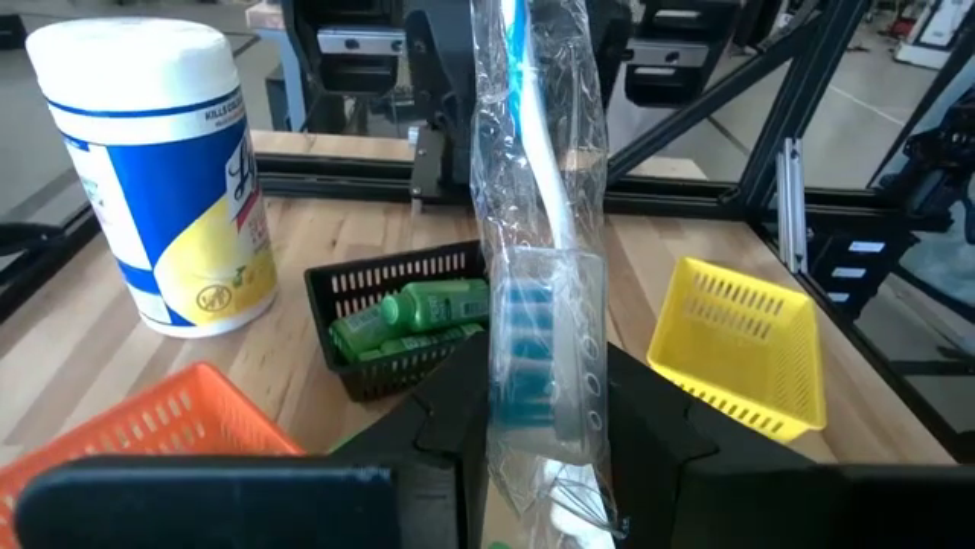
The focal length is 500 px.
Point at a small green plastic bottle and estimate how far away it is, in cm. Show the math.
Location: (442, 304)
Endpoints: (434, 281), (437, 328)
Span in the image = √((437 − 434)² + (328 − 281)²) = 47 px
True span ≈ 3.9 cm
Depth = focal length × true span ÷ span in the image = 500 × 3.9 ÷ 47 = 41.5 cm
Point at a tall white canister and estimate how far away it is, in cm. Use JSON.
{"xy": [137, 75], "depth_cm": 27.8}
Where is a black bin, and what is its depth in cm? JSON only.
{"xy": [351, 287], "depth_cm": 40.8}
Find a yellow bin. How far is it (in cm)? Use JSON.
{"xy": [736, 337], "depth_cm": 45.0}
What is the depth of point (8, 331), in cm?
38.1
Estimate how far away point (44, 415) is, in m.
0.327
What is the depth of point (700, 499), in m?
0.056
